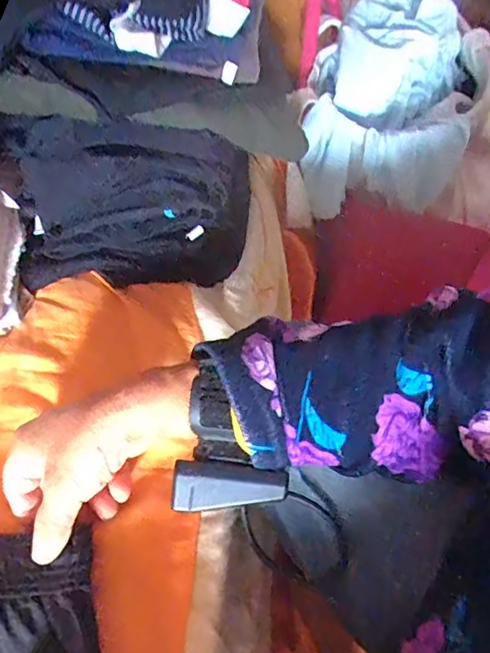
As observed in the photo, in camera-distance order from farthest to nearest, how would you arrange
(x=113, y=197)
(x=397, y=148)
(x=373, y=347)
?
(x=397, y=148) > (x=113, y=197) > (x=373, y=347)

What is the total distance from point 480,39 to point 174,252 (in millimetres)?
358

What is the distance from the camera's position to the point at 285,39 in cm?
56.9

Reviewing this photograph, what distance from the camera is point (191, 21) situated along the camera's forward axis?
35.8cm

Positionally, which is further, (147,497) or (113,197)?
(113,197)

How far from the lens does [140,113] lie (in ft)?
1.257

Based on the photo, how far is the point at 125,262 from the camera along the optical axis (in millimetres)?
471

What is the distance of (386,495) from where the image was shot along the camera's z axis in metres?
0.333

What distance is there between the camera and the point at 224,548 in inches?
14.26

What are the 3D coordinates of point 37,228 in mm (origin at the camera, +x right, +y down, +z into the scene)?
(-179, -84, 454)

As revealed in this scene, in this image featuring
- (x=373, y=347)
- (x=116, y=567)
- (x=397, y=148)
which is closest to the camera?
(x=373, y=347)

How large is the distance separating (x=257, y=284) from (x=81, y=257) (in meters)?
0.163

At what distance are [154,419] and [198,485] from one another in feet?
0.157

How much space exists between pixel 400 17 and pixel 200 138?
0.305 metres

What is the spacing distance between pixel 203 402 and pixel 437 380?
0.427 feet

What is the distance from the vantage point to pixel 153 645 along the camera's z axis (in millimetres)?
336

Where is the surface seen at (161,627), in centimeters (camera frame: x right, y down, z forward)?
(-5.4, 19.7, 34.3)

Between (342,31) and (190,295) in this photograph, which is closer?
(190,295)

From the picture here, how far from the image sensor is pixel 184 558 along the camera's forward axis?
0.366 metres

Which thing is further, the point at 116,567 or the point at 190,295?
the point at 190,295

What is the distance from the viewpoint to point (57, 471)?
31.2cm

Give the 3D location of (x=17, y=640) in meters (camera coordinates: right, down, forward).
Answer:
(-0.135, 0.186, 0.313)

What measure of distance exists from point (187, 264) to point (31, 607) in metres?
0.281
